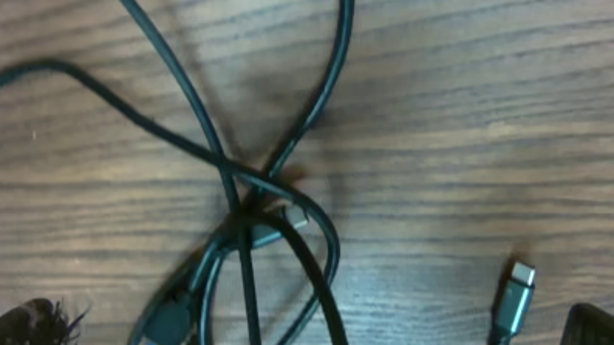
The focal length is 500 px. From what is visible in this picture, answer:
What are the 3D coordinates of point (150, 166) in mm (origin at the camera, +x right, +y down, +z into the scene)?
(-62, -3, 203)

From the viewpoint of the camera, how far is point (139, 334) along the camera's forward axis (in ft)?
0.734

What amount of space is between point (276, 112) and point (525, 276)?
0.381 feet

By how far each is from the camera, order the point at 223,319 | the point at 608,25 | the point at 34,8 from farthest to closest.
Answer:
the point at 223,319 → the point at 34,8 → the point at 608,25

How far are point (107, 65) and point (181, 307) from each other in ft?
0.334

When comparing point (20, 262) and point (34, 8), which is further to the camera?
point (20, 262)

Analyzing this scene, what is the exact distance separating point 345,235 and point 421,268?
0.108 ft

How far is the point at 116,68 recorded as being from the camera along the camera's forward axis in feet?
0.632

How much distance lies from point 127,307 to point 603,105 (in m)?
0.207

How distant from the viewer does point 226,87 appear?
190 millimetres

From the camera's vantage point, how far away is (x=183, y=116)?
19.5cm

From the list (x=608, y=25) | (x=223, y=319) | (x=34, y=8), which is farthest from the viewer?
(x=223, y=319)

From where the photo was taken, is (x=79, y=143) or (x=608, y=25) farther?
(x=79, y=143)

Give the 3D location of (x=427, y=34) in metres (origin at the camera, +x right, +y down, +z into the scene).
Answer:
(0.043, -0.049, 0.176)

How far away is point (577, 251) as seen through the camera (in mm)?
192

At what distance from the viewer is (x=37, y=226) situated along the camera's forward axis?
21.6cm

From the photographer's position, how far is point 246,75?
188 mm

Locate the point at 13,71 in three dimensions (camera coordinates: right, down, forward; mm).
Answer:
(-115, -39, 196)

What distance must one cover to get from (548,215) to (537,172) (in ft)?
0.059

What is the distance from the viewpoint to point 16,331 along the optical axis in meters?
0.081

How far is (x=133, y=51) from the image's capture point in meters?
0.190

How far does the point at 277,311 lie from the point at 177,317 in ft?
0.137

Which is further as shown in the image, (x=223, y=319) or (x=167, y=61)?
(x=223, y=319)
